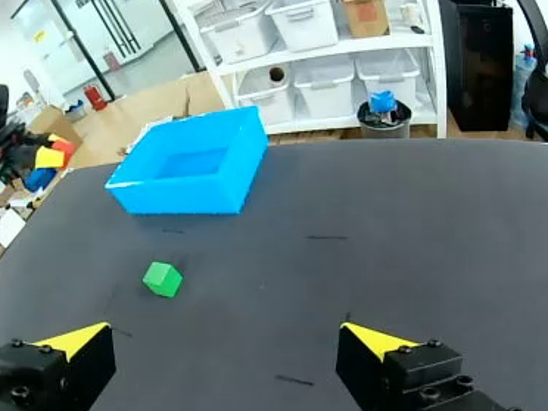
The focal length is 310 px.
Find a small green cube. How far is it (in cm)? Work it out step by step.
Position in the image: (162, 277)
Edge pixels: (146, 271), (179, 287)
Span in the image = √((179 - 146)² + (287 - 271)²) = 37 px
Actual span ≈ 4.5 cm
Depth = focal length × actual span / span in the image = 310 × 4.5 / 37 = 37.7 cm
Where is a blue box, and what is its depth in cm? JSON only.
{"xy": [195, 164], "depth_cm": 54.3}
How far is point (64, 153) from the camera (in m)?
0.37
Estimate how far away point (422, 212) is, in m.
0.30
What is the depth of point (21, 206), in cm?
279.2
